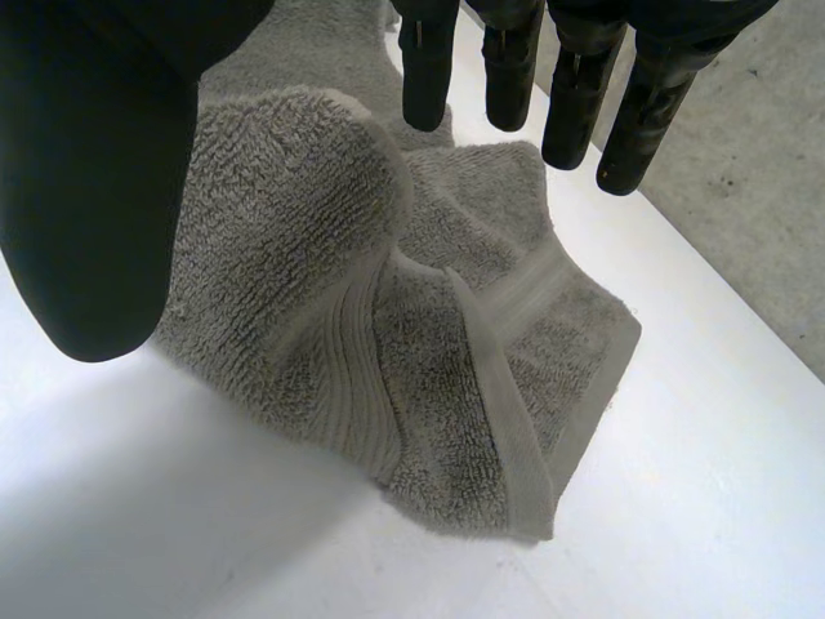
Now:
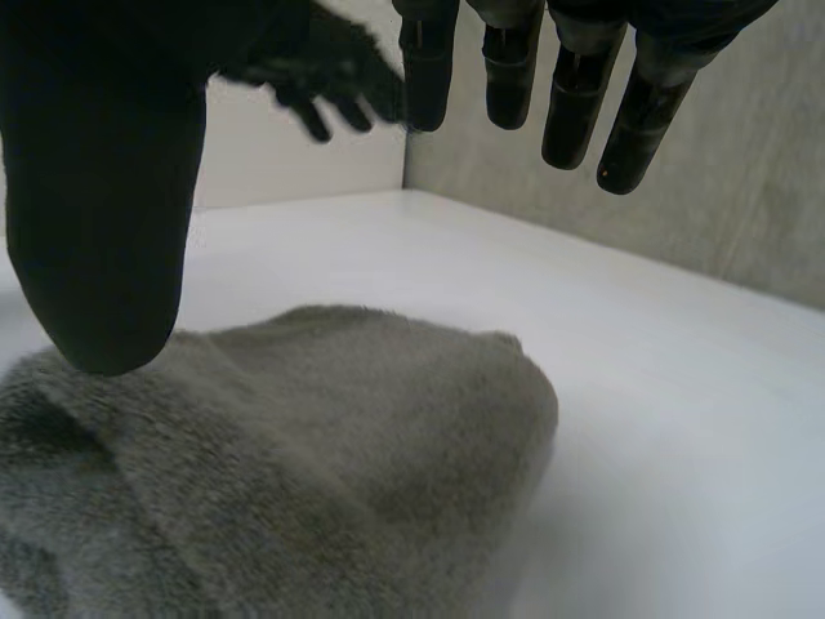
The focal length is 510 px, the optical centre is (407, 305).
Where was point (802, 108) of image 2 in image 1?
[814, 117]
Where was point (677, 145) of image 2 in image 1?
[691, 110]
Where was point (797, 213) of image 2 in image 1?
[761, 215]
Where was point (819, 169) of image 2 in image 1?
[798, 181]
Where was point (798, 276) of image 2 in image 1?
[735, 272]
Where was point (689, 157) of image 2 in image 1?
[695, 127]
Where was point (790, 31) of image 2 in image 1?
out of view
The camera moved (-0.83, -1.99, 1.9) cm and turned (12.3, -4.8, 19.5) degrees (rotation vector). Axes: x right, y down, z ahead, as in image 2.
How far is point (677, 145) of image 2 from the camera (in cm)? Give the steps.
Same point in image 1: (691, 110)
Lens distortion: small
Corrected for the turn = (691, 110) rotated by (-12.3, 4.8, -19.5) degrees = (662, 134)
Disparity in x = 662 - 677 = -15 px
Pixels from centre = 662 - 407 = 255 px
Depth = (focal length * move right - pixels from centre * move ahead) / disparity = (510 * (-0.83) - 255 * 1.9) / (-15) = (-423.3 - 484.5) / (-15) = -907.8 / (-15) = 60.5 cm
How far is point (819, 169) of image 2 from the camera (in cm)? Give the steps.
Same point in image 1: (798, 181)
Lens distortion: small
Corrected for the turn = (798, 181) rotated by (-12.3, 4.8, -19.5) degrees = (797, 156)
Disparity in x = 797 - 819 = -22 px
Pixels from centre = 797 - 407 = 390 px
Depth = (focal length * move right - pixels from centre * move ahead) / disparity = (510 * (-0.83) - 390 * 1.9) / (-22) = (-423.3 - 741) / (-22) = -1164.3 / (-22) = 52.9 cm
